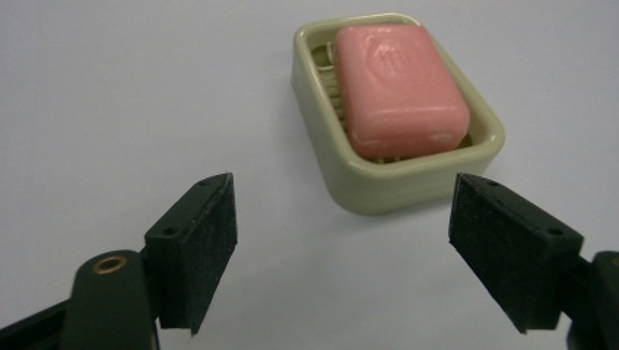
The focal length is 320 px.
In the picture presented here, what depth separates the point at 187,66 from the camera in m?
0.220

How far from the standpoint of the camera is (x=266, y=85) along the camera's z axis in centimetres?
21.1

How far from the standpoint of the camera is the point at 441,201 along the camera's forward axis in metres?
0.164

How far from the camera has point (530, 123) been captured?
0.198 metres

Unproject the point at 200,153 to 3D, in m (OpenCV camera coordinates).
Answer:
(-0.061, -0.012, 0.178)

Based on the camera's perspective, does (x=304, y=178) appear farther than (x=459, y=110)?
Yes

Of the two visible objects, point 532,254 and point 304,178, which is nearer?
point 532,254

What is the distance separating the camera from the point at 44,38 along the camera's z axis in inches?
9.23

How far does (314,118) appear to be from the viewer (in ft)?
0.555

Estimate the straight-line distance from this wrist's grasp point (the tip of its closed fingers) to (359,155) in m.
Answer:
0.044

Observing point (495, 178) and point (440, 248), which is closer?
point (440, 248)

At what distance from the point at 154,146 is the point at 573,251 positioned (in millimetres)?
187

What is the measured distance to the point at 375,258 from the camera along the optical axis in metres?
0.146

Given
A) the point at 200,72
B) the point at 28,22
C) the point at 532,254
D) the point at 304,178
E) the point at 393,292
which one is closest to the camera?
the point at 532,254

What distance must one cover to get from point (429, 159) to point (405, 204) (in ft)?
0.090

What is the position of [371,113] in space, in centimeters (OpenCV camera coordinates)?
(2.8, -2.8, 14.2)

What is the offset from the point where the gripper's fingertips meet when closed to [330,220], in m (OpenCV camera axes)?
(0.001, 0.015, 0.043)

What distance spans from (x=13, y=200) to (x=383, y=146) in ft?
0.609

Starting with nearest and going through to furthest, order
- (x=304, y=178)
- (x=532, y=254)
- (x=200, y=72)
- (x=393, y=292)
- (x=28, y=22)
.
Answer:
1. (x=532, y=254)
2. (x=393, y=292)
3. (x=304, y=178)
4. (x=200, y=72)
5. (x=28, y=22)

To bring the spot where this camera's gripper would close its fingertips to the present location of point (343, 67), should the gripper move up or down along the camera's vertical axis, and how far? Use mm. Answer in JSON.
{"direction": "up", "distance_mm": 63}

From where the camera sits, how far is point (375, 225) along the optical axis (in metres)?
0.156

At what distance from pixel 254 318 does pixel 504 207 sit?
0.337ft

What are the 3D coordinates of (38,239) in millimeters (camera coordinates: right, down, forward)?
(-127, 30, 148)

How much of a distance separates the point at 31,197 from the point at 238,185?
105 millimetres

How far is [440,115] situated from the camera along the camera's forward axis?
5.63 inches

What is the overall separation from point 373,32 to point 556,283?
146 millimetres

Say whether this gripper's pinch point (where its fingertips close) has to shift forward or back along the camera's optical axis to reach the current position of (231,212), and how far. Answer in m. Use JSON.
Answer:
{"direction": "back", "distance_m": 0.018}
